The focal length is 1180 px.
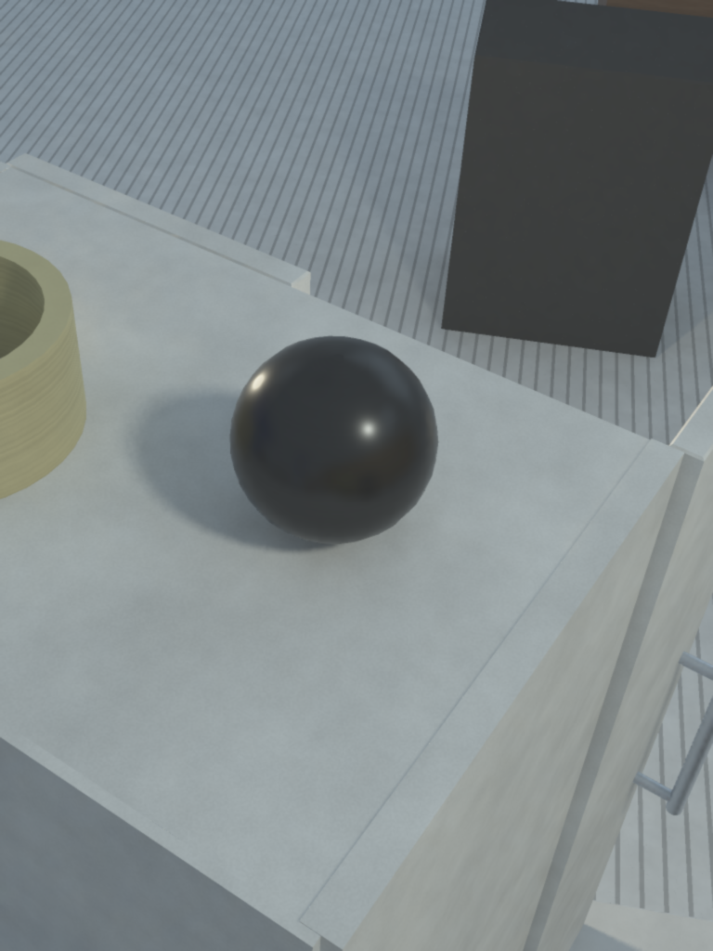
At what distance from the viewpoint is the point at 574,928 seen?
90.4cm

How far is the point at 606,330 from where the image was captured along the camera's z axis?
2.61 meters

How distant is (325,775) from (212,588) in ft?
0.25

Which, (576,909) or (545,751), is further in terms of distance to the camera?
(576,909)

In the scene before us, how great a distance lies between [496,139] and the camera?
7.704 feet

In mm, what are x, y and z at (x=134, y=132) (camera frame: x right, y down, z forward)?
(-615, -949, 3277)

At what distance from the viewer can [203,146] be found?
324.0 centimetres

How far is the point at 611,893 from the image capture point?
170.6 cm

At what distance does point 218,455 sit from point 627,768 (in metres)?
0.40

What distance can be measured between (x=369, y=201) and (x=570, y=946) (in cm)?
237.9

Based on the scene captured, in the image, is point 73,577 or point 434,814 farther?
point 73,577

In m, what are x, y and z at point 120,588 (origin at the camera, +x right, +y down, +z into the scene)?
(-0.075, 0.036, 0.375)

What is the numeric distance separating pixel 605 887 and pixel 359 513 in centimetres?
151.8

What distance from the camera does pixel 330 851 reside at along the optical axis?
0.31 meters

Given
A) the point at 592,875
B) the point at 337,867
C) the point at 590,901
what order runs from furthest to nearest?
the point at 590,901 > the point at 592,875 > the point at 337,867

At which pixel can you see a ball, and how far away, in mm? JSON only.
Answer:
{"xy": [333, 439], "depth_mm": 347}

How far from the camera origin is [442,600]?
0.38 metres

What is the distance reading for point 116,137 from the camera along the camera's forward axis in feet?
10.66
